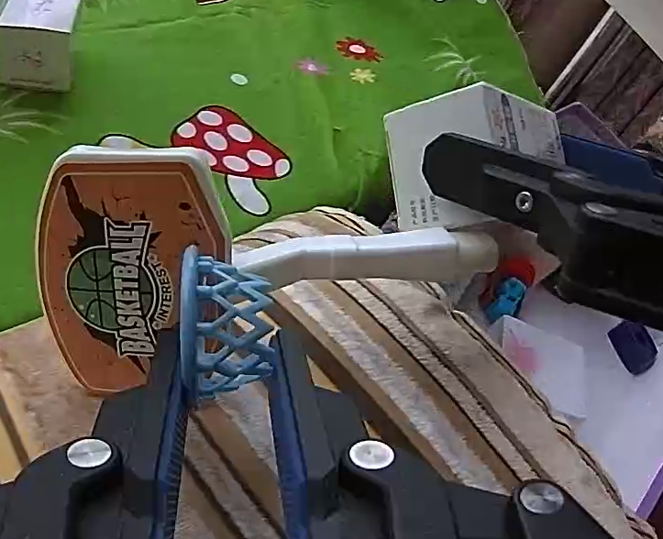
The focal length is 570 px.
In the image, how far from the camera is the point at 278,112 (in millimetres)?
316

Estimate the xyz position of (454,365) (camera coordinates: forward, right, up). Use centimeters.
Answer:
(19.1, 4.3, -3.3)

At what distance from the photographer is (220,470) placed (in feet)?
0.43

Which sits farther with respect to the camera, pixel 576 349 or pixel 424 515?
pixel 576 349

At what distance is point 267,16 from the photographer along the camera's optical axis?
362 millimetres

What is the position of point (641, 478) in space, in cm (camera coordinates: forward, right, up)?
(32.0, 21.2, -14.3)

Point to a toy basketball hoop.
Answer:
(134, 269)

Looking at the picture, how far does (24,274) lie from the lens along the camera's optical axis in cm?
21.0

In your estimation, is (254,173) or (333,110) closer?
(254,173)

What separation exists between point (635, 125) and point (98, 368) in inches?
64.76

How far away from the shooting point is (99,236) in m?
0.12

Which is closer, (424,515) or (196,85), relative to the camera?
(424,515)

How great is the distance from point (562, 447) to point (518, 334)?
0.23 meters

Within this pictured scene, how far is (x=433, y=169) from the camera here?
6.31 inches

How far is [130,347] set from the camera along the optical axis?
0.13 m

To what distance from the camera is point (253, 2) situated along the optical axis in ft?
1.20

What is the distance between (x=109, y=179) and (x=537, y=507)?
101 mm
